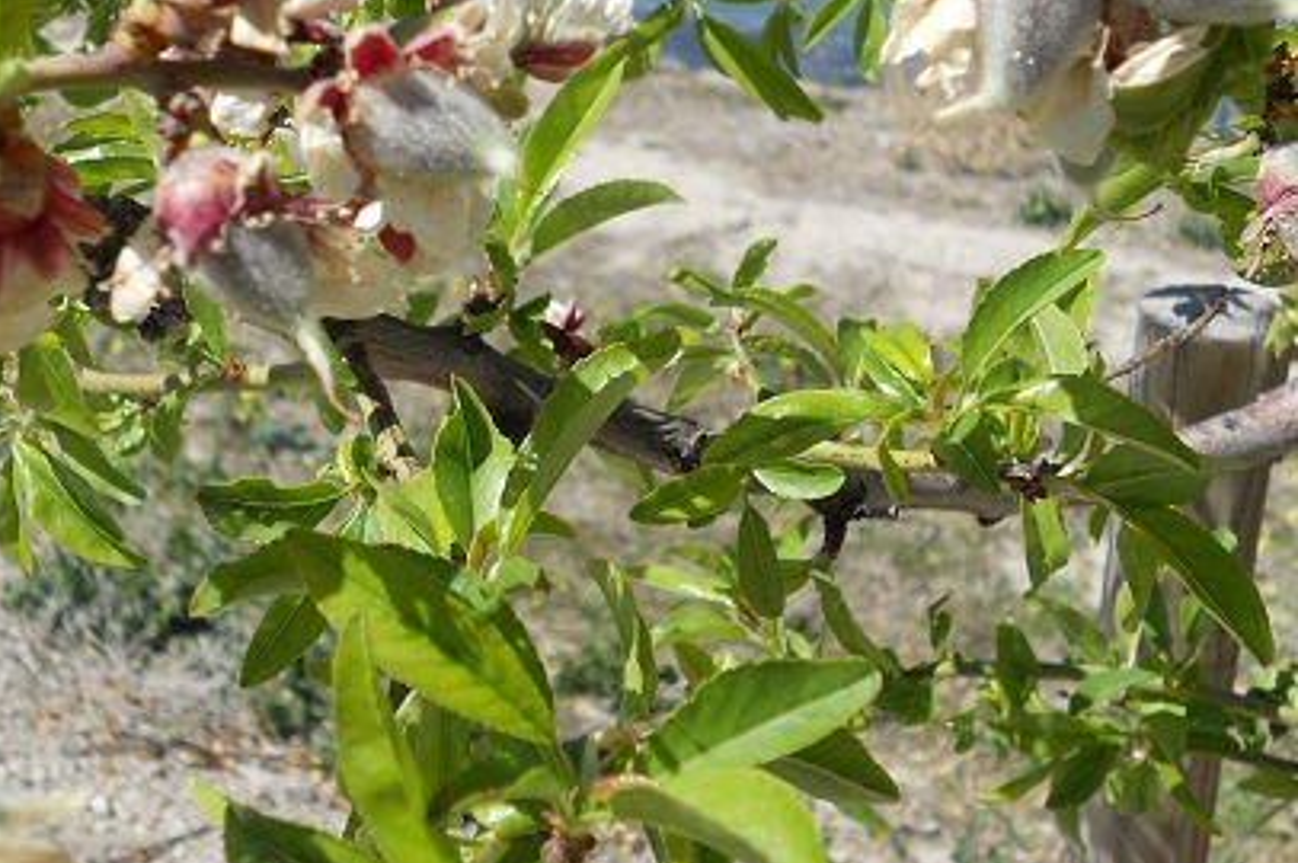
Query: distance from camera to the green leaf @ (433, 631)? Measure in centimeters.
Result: Approx. 30.1 centimeters
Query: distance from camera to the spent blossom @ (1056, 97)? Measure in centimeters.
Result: Approx. 28.0 centimeters
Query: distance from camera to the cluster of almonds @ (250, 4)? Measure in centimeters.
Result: Approx. 26.6 centimeters
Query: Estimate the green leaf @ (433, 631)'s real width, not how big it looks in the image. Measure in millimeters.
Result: Approx. 13 millimeters
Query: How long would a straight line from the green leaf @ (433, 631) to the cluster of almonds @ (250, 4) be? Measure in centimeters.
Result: Approx. 7.3 centimeters
